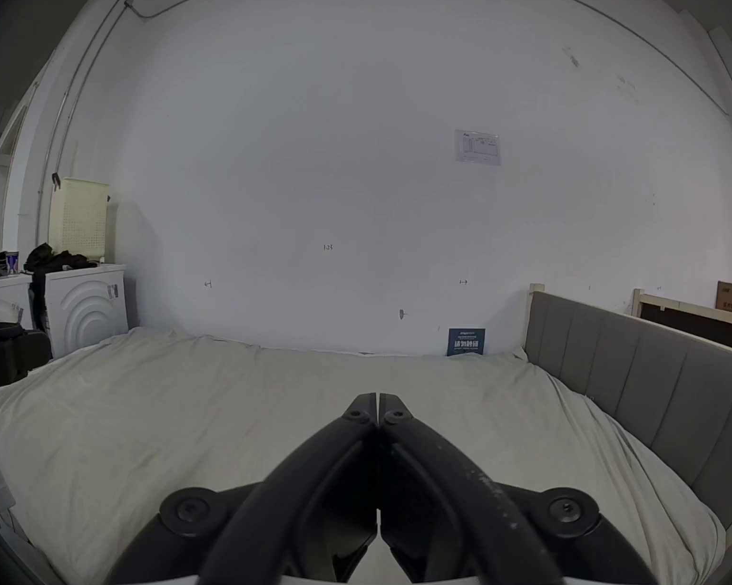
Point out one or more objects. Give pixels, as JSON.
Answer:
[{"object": "grey padded headboard", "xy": [658, 387]}]

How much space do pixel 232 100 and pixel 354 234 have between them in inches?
40.90

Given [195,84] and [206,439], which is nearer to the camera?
[206,439]

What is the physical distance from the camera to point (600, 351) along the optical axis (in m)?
0.566

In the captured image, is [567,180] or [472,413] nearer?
[472,413]

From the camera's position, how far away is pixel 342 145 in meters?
1.107

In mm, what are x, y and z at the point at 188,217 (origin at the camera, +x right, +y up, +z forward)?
(-951, 385, 1209)

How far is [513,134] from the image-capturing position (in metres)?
1.031

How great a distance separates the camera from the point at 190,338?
3.712ft

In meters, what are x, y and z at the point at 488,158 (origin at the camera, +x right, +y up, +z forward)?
(0.564, 0.620, 1.063)

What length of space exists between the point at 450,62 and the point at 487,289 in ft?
3.865

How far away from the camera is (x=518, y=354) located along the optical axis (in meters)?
1.054

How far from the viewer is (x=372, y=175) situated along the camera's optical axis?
3.666 feet

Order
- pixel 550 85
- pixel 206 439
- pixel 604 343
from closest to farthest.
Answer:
pixel 206 439, pixel 604 343, pixel 550 85

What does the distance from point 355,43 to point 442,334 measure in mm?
1566

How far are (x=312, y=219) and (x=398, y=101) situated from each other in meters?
0.698

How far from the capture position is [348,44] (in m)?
1.017

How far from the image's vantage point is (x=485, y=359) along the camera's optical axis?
105.1cm
